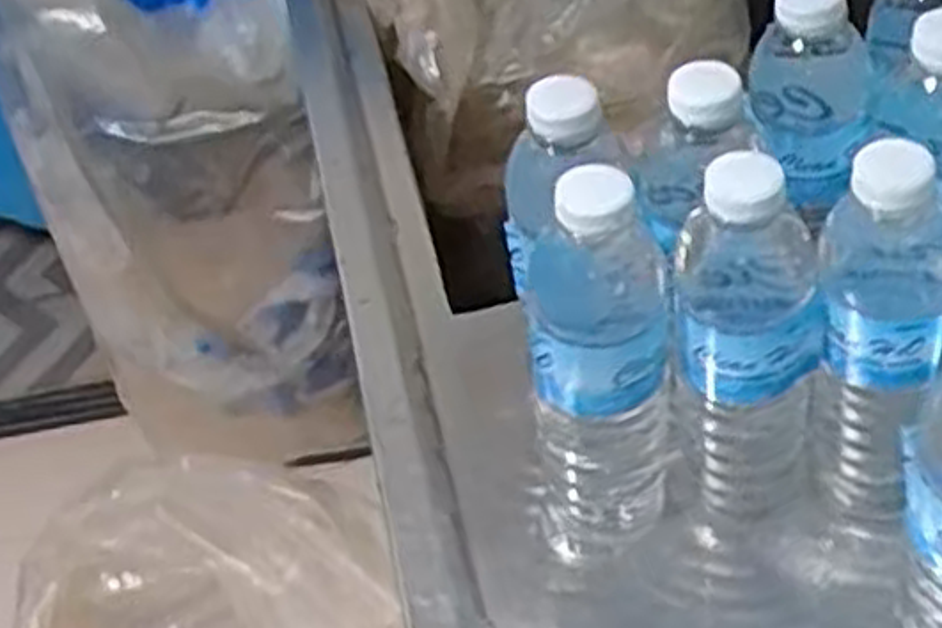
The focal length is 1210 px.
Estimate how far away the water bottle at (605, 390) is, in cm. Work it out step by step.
Edges: (582, 164), (620, 552)
Physical size ~ 17.5 cm
Size in pixels = sqrt((620 - 582)**2 + (552 - 164)**2) = 390 px
Distance from the camera = focal length * physical size / size in pixels = 1210 * 17.5 / 390 = 54.3 cm
